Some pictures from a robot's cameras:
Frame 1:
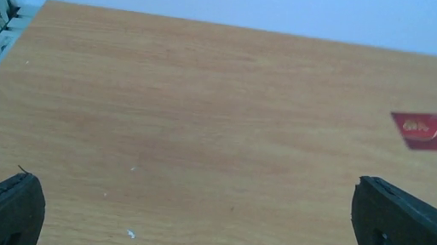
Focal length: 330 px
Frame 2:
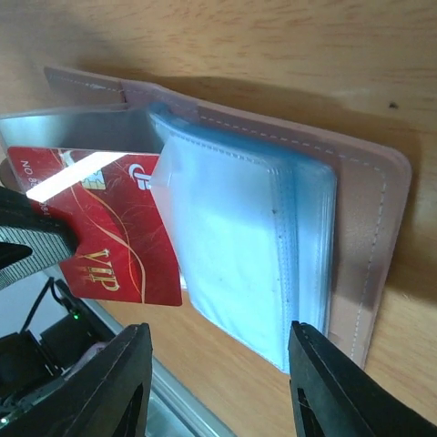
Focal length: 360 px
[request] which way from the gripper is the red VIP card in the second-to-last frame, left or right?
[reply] Right.
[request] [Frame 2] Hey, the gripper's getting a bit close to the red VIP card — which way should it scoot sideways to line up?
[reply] Left.
